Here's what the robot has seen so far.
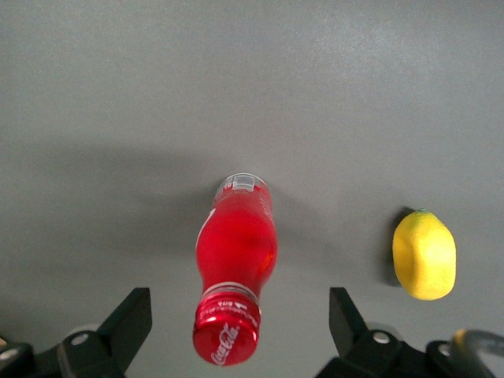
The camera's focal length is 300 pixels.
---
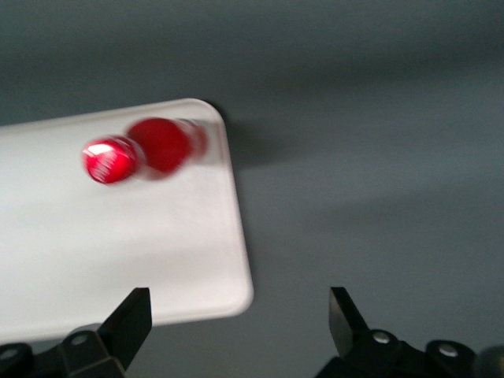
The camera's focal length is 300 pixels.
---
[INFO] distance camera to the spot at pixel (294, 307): 39 cm
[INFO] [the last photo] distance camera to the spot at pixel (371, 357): 8 cm
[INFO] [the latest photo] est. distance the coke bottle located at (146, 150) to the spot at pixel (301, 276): 26 cm
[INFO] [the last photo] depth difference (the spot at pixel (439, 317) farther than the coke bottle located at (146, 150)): 18 cm
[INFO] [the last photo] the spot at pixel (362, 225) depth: 37 cm
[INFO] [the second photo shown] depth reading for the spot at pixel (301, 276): 38 cm
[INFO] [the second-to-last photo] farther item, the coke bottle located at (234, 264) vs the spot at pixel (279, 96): the spot at pixel (279, 96)
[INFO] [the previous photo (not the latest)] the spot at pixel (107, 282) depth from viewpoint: 32 cm
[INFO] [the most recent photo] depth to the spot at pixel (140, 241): 37 cm
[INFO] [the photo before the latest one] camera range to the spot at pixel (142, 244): 31 cm
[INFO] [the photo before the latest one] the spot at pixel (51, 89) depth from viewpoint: 26 cm
